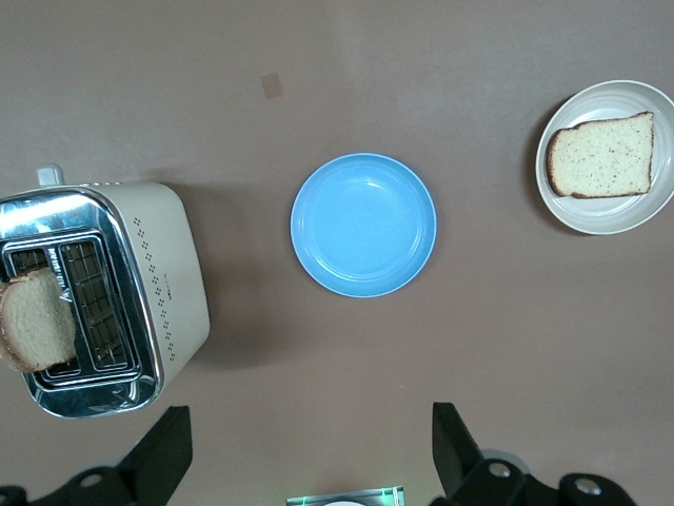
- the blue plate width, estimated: 20 cm.
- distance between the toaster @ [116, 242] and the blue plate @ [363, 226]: 31 cm.
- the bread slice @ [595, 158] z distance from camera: 54 cm.
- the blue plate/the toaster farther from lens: The blue plate.
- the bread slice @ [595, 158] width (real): 14 cm.
